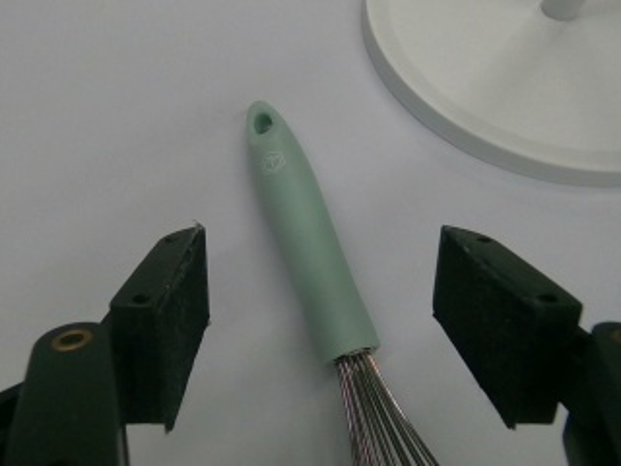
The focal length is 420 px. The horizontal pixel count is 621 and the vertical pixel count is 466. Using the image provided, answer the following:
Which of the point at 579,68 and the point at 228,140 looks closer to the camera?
the point at 228,140

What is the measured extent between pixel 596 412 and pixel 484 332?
2.3 centimetres

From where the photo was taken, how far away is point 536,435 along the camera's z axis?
0.528ft

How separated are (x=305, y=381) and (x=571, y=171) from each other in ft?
0.50

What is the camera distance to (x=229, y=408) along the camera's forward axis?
0.16m

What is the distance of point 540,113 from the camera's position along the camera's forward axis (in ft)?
0.70

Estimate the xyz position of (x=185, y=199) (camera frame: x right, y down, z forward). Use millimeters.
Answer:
(-59, -16, 192)

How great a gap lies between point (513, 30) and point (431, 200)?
0.12 meters

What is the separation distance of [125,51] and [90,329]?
0.689ft

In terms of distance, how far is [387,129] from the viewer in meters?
0.21

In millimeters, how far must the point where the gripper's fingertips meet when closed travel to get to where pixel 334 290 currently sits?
41

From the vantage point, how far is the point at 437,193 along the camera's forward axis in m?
0.20

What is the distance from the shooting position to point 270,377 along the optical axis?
0.16 meters

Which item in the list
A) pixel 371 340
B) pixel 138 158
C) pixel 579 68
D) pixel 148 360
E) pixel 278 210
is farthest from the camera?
pixel 579 68

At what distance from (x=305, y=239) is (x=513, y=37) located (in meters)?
0.17

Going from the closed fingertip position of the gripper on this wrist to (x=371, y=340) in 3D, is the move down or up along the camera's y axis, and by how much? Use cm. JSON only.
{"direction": "down", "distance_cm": 2.9}

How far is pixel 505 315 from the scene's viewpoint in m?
0.08

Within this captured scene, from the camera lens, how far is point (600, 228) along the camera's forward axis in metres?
0.20

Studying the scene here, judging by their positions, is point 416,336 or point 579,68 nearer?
point 416,336

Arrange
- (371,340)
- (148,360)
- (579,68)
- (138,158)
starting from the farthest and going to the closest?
1. (579,68)
2. (138,158)
3. (371,340)
4. (148,360)

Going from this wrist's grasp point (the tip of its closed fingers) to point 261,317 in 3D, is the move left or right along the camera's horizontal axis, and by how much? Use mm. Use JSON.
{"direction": "left", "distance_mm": 21}

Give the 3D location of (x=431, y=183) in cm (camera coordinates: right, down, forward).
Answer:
(5.6, -2.3, 20.3)

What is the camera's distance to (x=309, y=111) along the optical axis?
216 millimetres

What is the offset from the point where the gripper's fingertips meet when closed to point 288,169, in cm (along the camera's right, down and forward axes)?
(-1.0, -3.4, 6.0)

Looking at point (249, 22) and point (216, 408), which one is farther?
point (249, 22)

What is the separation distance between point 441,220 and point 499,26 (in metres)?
0.12

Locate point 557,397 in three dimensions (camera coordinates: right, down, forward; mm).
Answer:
(43, 28, 76)
